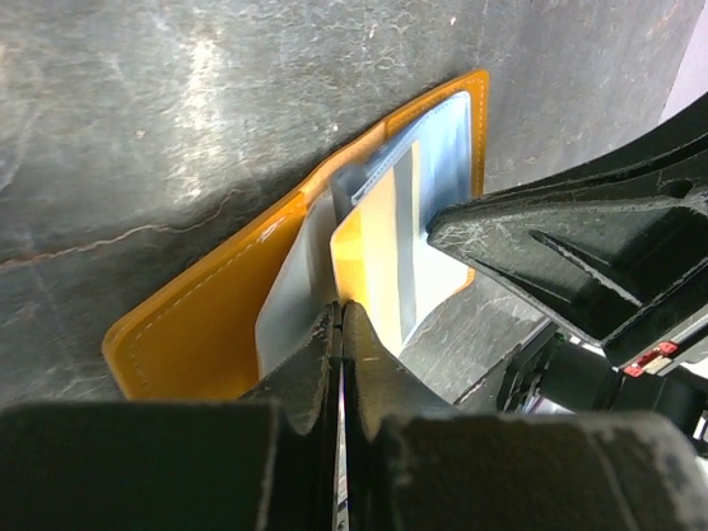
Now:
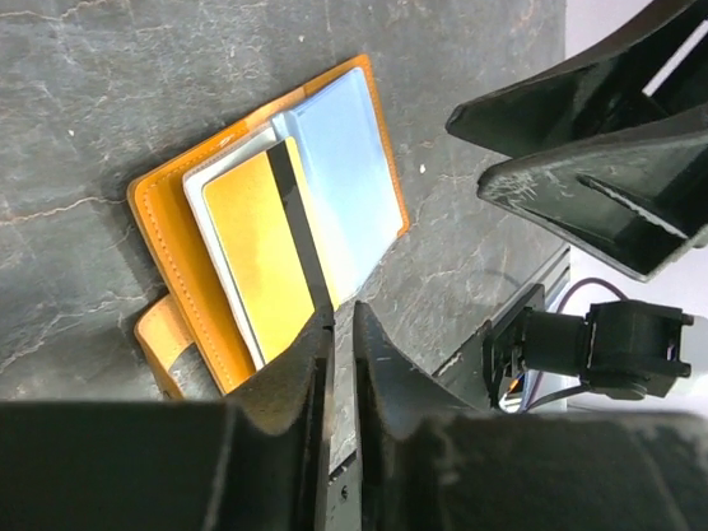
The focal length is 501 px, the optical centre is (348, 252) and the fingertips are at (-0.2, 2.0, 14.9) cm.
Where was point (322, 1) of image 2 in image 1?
out of view
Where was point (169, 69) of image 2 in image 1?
[291, 49]
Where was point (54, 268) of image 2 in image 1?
[80, 321]
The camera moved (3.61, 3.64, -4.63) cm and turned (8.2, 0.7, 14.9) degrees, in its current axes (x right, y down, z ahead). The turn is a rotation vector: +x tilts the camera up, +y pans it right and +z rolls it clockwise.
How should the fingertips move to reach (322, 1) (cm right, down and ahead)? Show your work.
In image 1: out of view, so can't triangulate
Estimated depth ≈ 23.4 cm
Right of the camera = (x - centre x) * depth / focal length = (322 - 348) * 23.4 / 501 = -1.2 cm
Down from the camera = (y - centre y) * depth / focal length = (1 - 252) * 23.4 / 501 = -11.7 cm
From the fingertips = (right, down, depth) - fingertips = (-1.2, -11.7, 23.4) - (-0.2, 2.0, 14.9) = (-1.0, -13.7, 8.5) cm
Between the fingers? no
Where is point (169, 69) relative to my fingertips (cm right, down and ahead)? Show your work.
In image 1: (291, 49)
Lens distortion: small
Without the rotation = (291, 49) rotated by (-8.2, -0.7, -14.9) degrees = (248, 148)
Disparity in x = 248 - 169 = 79 px
Pixels from centre = 248 - 348 = -100 px
Depth = (focal length * move right - pixels from centre * move ahead) / disparity = (501 * 3.61 - (-100) * (-4.63)) / 79 = (1808.61 - 463) / 79 = 1345.61 / 79 = 17.0 cm
Right of the camera = (x - centre x) * depth / focal length = (169 - 348) * 17.0 / 501 = -6.1 cm
Down from the camera = (y - centre y) * depth / focal length = (69 - 252) * 17.0 / 501 = -6.2 cm
From the fingertips = (right, down, depth) - fingertips = (-6.1, -6.2, 17.0) - (-0.2, 2.0, 14.9) = (-5.9, -8.2, 2.1) cm
Between the fingers? no
